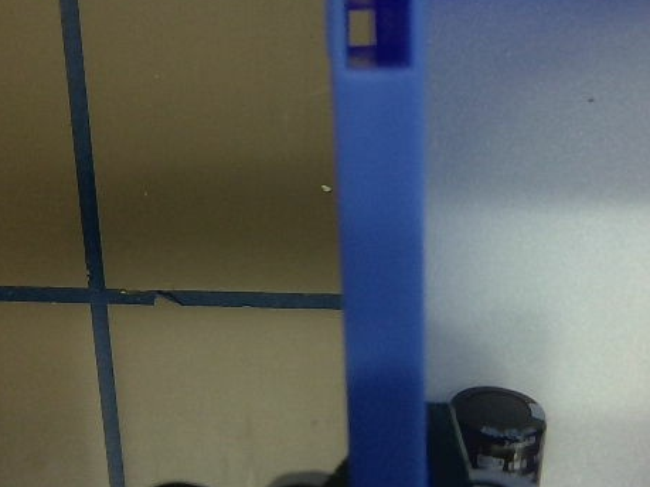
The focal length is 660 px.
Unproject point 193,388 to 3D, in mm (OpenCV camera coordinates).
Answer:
(-82, 91, 423)

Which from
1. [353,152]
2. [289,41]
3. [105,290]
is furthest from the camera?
[105,290]

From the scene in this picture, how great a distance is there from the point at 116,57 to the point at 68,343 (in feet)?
0.589

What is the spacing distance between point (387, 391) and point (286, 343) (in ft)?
1.021

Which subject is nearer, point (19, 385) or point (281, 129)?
point (281, 129)

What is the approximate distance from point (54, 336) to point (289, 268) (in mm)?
155

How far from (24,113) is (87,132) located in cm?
3.6

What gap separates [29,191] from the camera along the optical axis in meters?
0.391

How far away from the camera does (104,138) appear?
378 millimetres

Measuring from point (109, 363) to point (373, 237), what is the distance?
366 millimetres

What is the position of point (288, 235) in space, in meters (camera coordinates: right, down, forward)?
(-0.021, -0.005, 0.387)

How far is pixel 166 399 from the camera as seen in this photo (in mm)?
427

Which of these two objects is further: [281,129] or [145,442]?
[145,442]

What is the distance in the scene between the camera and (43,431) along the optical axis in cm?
44.2

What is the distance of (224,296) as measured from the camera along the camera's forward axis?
0.402 m

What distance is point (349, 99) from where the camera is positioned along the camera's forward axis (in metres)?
0.087

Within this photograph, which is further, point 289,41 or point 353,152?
point 289,41

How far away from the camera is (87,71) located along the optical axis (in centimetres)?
36.7

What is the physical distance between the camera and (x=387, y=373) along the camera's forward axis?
10.0cm

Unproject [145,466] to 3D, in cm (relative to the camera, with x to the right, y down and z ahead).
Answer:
(-11.7, 14.5, 44.4)

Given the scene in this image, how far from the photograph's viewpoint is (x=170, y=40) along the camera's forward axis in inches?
14.07

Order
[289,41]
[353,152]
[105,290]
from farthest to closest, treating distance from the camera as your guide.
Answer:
[105,290], [289,41], [353,152]

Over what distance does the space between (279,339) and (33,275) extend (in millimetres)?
154
